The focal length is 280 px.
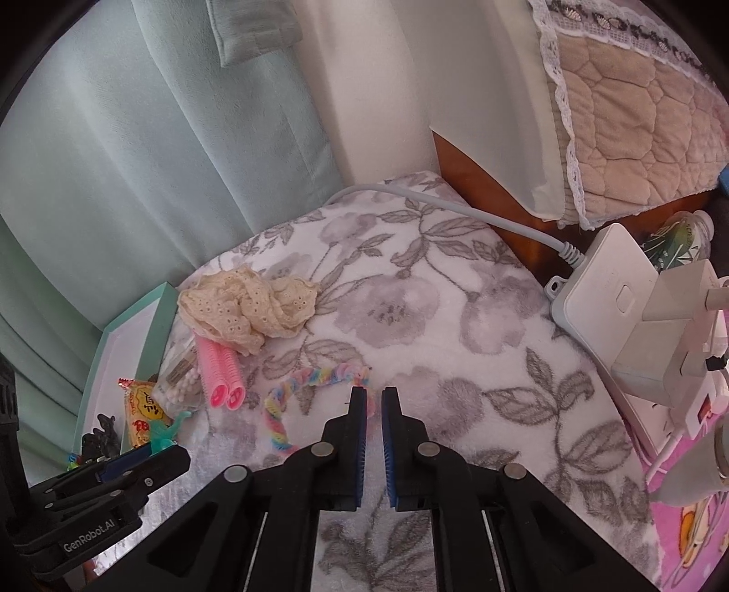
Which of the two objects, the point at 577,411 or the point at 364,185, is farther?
the point at 364,185

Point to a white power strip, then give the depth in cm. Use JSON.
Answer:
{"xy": [606, 283], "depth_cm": 12.6}

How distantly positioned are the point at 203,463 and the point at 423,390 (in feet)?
0.577

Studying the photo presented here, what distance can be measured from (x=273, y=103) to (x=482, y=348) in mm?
281

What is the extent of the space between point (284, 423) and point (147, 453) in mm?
117

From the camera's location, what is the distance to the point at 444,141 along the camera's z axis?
0.236 metres

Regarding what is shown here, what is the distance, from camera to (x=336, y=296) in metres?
0.221

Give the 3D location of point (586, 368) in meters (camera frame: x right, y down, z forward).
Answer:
(0.127, 0.028, 0.126)

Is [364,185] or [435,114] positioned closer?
[435,114]

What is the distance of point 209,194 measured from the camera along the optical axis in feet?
0.851

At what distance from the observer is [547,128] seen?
0.105 metres

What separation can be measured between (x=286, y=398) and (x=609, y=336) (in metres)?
0.216

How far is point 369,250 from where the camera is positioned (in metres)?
0.240

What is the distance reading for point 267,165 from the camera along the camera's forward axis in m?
0.254

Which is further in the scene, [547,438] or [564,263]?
[564,263]

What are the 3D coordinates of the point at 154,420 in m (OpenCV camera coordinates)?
(-0.186, 0.086, 0.181)

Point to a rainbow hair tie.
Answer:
(310,383)

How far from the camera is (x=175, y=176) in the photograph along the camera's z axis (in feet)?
0.731

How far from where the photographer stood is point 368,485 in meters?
0.133
